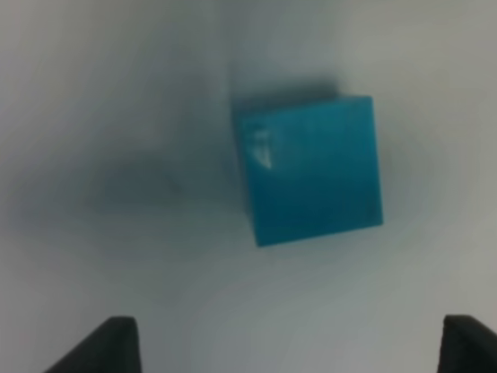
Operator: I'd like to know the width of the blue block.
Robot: 4.4 centimeters.
